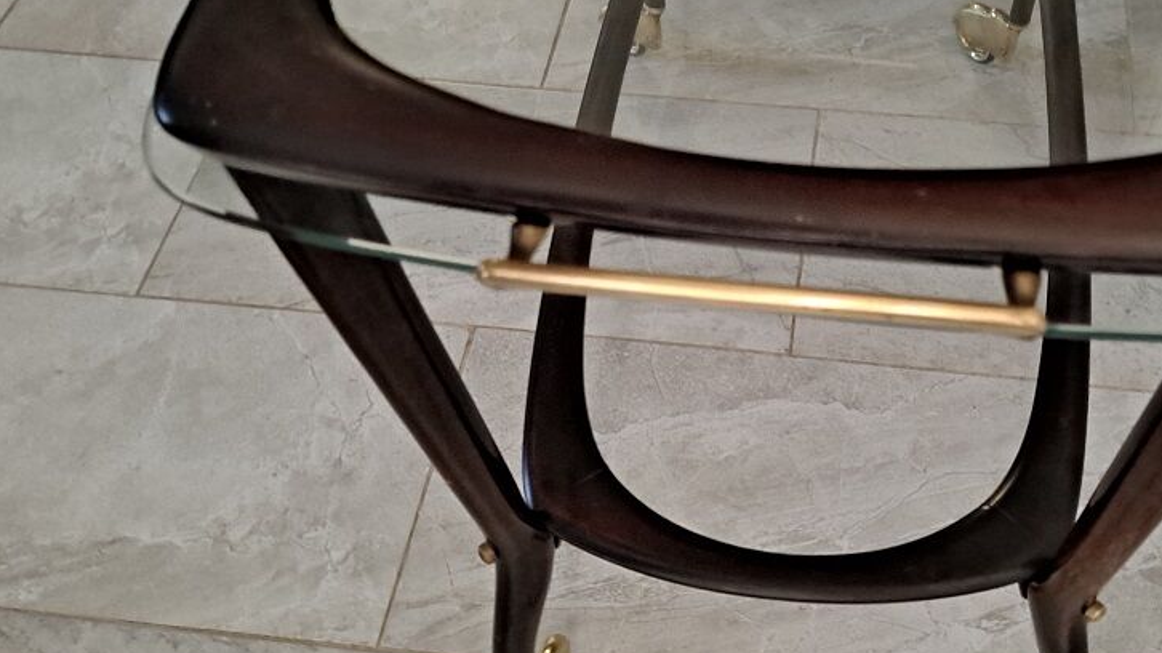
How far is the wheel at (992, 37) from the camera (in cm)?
126.3
